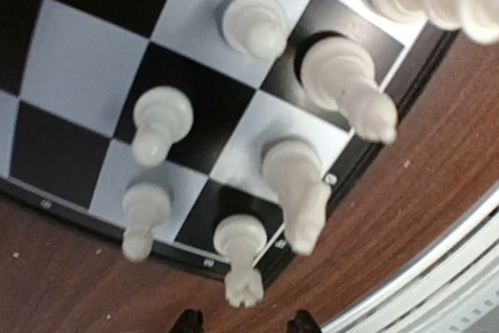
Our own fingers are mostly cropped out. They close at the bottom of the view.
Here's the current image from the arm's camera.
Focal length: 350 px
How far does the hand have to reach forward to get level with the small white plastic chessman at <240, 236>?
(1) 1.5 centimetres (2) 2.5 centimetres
2
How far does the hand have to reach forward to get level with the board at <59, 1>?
2.1 centimetres.
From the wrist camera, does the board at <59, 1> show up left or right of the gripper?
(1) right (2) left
2
